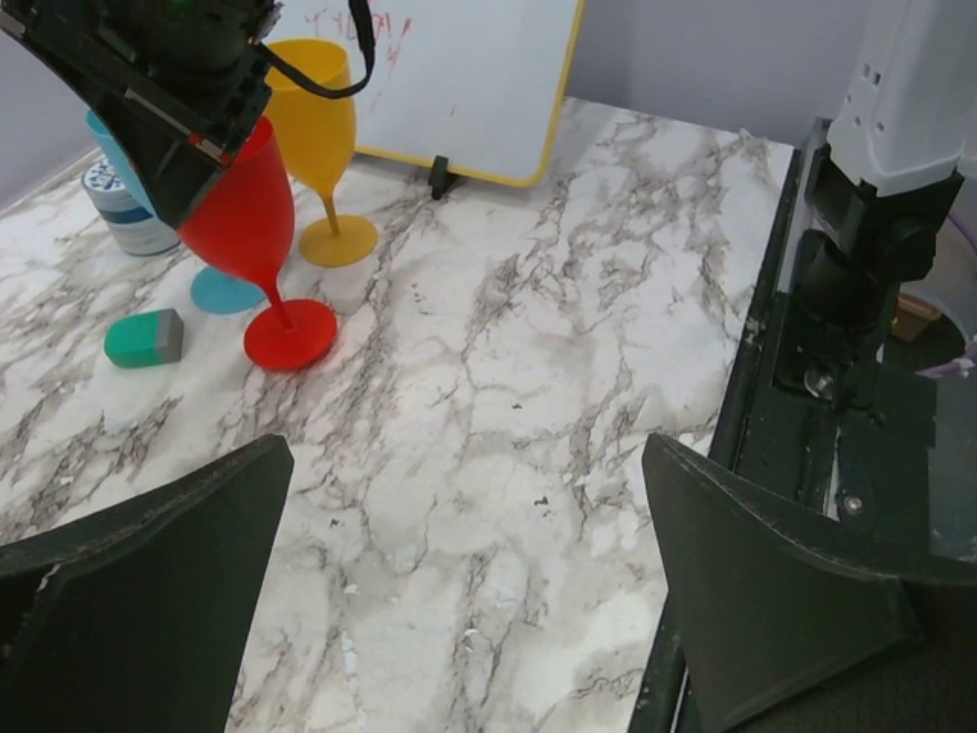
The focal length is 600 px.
Which way must you shift to be aligned with the small green eraser seen at 147,339: left or right? left
How far does the hand have to reach forward to get level with the small green eraser seen at 147,339? (in inches) Leave out the unit. 9.4
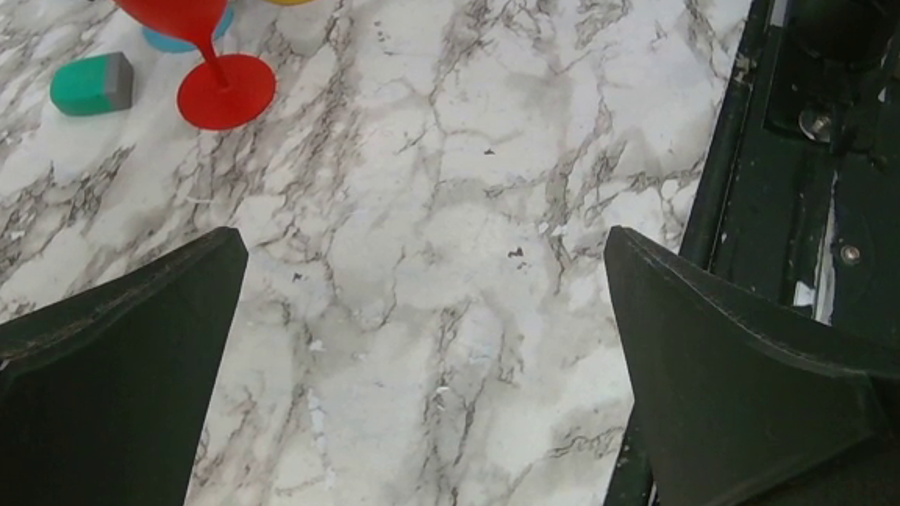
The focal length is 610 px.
Which way must you shift to be aligned with the small green eraser seen at 91,86: left or right? left
How far does the hand have to reach forward to get level with the small green eraser seen at 91,86? (in inches) Leave out the unit. 9.9
